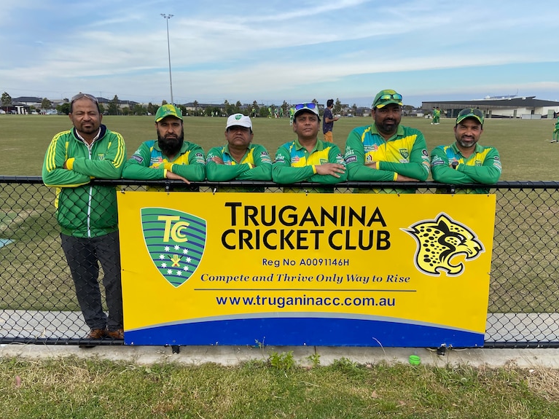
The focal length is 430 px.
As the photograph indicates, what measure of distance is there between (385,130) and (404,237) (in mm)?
959

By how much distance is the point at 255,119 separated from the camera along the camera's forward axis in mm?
62581

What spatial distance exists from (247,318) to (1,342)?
1.92m

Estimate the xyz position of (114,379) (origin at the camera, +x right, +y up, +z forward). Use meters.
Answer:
(-1.14, -1.17, 2.98)

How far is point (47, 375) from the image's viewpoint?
3.01 m

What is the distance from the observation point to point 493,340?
3.47 m

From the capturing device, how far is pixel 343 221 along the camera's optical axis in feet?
9.73

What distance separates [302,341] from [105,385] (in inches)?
54.8

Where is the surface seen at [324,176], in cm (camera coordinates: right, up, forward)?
(31, 23, 295)

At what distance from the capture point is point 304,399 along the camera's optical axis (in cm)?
279

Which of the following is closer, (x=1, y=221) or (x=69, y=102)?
(x=69, y=102)

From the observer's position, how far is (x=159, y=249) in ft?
10.0

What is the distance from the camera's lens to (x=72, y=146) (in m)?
3.15

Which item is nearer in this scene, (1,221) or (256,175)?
(256,175)

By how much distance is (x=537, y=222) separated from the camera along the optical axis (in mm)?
6589

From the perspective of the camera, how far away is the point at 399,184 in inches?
116

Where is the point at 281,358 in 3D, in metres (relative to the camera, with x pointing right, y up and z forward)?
(0.02, -1.10, 3.18)

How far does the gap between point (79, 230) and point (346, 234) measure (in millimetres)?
1937

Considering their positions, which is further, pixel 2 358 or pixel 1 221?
pixel 1 221

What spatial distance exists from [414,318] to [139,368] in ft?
6.64

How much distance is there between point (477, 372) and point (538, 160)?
1417 centimetres
